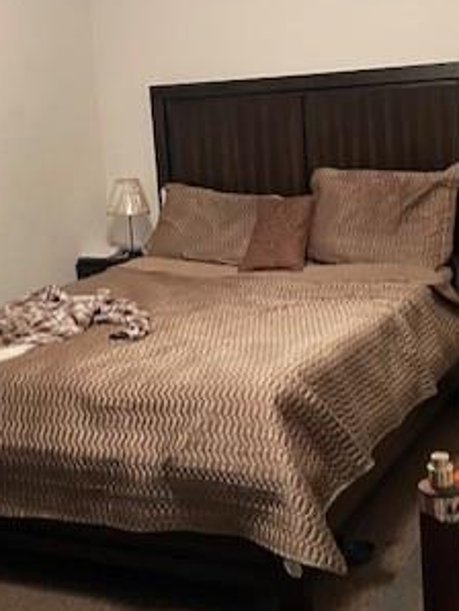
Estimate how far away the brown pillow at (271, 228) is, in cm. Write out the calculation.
Edge pixels: (276, 196), (276, 270)
Real size ~ 29.1 cm
Size in pixels = 270 - 196 = 74 px
Focal length ~ 940 px
Distance = focal length * real size / size in pixels = 940 * 29.1 / 74 = 369.6 cm
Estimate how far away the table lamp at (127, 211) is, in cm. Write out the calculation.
Edge pixels: (130, 177), (130, 254)
Real size ~ 34.7 cm
Size in pixels = 254 - 177 = 77 px
Distance = focal length * real size / size in pixels = 940 * 34.7 / 77 = 423.6 cm
